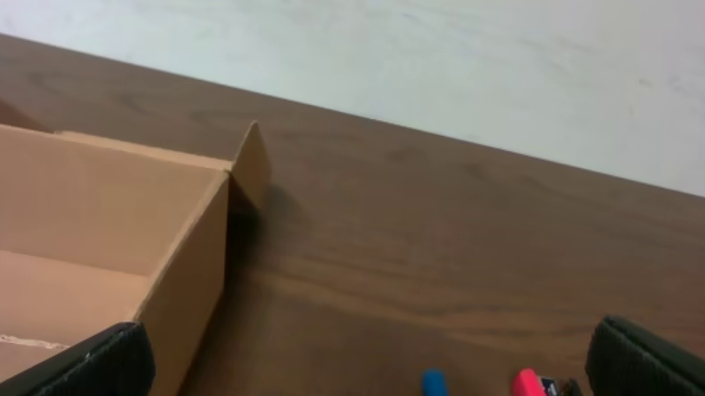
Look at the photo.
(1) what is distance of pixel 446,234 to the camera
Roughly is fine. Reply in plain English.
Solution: The camera sees pixel 446,234 at a depth of 429 mm.
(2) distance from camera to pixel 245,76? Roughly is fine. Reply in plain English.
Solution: Relative to the camera, pixel 245,76 sits at a depth of 604 mm.
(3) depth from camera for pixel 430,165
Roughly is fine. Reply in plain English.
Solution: The z-distance from the camera to pixel 430,165 is 536 mm.
